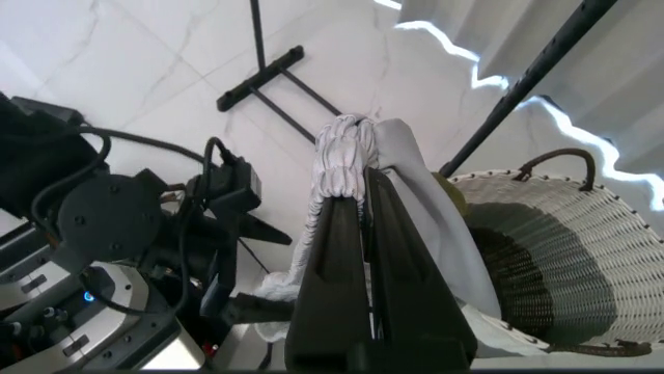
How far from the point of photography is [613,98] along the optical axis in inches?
44.03

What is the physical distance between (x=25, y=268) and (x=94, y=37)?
1171mm

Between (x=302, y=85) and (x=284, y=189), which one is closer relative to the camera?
(x=284, y=189)

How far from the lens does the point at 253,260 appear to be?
0.977m

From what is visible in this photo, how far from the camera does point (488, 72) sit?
1313 millimetres

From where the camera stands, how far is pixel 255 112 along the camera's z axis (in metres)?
1.186

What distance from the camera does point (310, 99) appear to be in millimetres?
1235

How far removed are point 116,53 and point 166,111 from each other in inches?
13.60

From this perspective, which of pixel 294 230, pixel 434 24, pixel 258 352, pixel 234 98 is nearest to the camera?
pixel 258 352

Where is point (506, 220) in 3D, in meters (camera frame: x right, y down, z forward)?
(0.445, 0.085, 0.836)

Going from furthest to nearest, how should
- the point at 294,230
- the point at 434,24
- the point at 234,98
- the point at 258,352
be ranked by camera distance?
the point at 434,24, the point at 234,98, the point at 294,230, the point at 258,352

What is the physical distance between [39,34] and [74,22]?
0.411 feet

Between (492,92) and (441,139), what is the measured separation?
0.349m

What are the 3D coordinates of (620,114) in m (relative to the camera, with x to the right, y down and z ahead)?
(1.015, -0.250, 1.150)

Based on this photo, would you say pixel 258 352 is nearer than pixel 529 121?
Yes

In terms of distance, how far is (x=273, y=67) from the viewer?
1.242m

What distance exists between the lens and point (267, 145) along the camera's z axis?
1133mm

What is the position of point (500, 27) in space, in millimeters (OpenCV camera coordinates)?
(635, -590, 1232)

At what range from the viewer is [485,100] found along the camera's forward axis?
132.5 cm

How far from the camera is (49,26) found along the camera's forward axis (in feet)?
4.143

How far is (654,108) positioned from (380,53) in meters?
0.950

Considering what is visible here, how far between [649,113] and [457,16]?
74.7 centimetres
